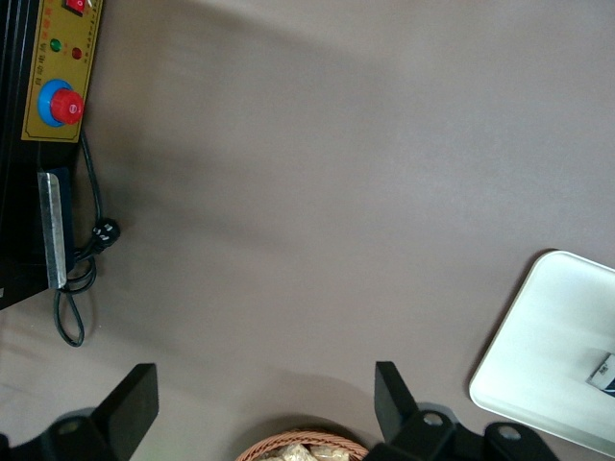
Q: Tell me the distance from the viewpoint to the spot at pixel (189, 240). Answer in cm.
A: 53.1 cm.
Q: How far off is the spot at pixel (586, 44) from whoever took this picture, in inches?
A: Somewhere near 17.9 in.
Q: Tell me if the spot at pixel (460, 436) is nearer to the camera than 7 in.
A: Yes
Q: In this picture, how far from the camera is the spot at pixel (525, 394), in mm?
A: Close to 543 mm.
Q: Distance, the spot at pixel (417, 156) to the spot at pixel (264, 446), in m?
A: The distance is about 0.465 m.
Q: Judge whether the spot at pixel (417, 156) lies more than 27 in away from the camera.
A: No
